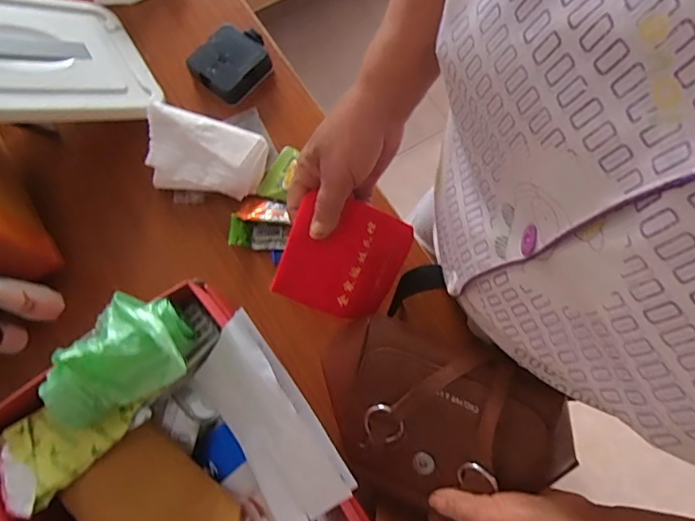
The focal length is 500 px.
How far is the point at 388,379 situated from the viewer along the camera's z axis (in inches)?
15.63

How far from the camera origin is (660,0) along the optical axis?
0.512 ft

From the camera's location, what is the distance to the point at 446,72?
26.9 cm

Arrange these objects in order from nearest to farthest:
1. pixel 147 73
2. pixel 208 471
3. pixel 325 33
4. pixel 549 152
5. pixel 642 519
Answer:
pixel 549 152 → pixel 642 519 → pixel 208 471 → pixel 147 73 → pixel 325 33

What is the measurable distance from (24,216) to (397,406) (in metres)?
0.388

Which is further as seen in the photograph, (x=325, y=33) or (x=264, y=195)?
(x=325, y=33)

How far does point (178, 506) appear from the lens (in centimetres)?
38.5

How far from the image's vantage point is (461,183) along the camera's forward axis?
31.8 centimetres

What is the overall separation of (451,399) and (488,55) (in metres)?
0.258

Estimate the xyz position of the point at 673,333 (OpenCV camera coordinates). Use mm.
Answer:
(127, 29, 194)

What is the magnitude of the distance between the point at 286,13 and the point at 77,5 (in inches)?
34.74

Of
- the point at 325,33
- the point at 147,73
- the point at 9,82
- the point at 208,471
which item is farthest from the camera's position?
the point at 325,33

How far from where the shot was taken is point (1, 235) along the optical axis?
0.421m

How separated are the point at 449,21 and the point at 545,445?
0.303 metres

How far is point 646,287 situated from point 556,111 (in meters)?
0.079

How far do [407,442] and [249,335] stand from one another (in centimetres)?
15.5

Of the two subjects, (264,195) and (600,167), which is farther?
(264,195)

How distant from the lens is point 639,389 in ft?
0.719

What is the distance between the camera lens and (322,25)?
1.439m

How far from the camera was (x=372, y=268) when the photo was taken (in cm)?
44.2

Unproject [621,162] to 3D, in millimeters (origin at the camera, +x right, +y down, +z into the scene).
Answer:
(103, -37, 187)

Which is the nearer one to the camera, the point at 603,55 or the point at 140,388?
the point at 603,55

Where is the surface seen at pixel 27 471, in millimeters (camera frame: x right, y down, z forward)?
(-243, 160, 376)
